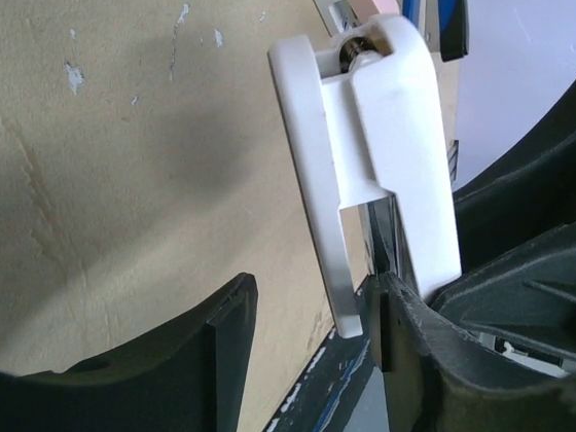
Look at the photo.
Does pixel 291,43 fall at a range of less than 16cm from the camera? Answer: yes
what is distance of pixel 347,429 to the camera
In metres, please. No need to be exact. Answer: approx. 0.42m
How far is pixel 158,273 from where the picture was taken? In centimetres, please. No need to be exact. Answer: approx. 18cm
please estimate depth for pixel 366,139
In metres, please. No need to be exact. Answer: approx. 0.11m
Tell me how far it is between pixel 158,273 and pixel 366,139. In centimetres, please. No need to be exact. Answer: approx. 11cm
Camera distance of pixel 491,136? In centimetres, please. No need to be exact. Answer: approx. 73cm
